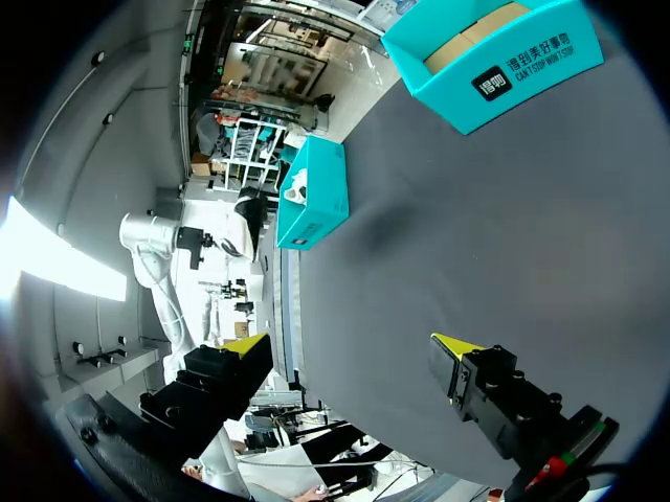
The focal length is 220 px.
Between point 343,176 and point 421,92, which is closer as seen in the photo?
point 421,92

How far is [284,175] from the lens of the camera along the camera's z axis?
1.68 m

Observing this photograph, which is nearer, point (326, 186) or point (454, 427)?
point (454, 427)

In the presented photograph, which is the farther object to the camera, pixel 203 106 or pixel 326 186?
pixel 203 106

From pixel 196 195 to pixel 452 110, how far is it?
5.64 m

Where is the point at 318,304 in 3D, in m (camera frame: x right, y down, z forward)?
(-0.124, 0.179, 0.809)

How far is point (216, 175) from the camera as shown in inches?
169.99

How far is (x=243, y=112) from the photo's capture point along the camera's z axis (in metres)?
2.43

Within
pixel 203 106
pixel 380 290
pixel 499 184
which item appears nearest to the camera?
pixel 499 184

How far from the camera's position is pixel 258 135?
3024 mm

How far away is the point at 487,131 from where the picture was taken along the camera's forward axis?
0.905 ft

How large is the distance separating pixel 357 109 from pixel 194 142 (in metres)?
3.94

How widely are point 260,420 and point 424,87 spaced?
273.6 cm

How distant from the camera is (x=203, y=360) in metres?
0.06

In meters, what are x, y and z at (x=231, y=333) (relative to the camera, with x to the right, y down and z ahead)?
(-2.517, 1.595, 3.939)

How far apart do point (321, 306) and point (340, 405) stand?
36.7cm

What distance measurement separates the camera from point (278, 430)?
1599 millimetres

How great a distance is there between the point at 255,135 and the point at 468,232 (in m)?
3.76

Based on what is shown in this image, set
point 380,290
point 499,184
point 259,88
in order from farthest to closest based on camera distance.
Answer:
point 259,88 > point 380,290 > point 499,184

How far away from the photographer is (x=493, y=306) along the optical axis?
10.73 inches

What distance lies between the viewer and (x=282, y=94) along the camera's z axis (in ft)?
9.06

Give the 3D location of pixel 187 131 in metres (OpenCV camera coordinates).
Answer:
(-3.323, -2.562, 2.974)

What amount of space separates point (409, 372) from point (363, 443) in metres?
1.96
